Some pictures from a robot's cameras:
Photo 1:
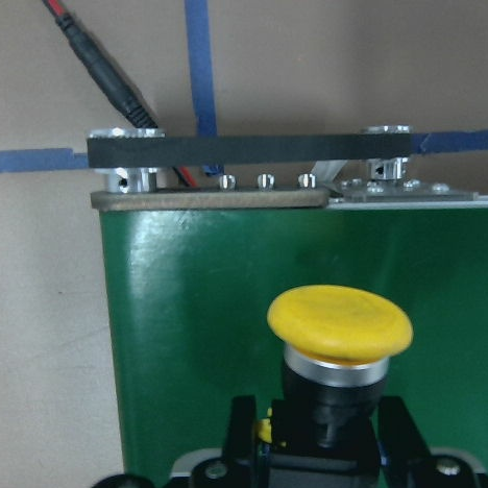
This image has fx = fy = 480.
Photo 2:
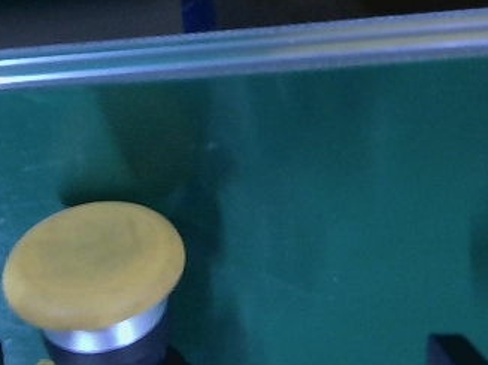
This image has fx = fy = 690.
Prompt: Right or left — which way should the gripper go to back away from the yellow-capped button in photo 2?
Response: right

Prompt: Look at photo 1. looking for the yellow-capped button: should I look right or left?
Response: right

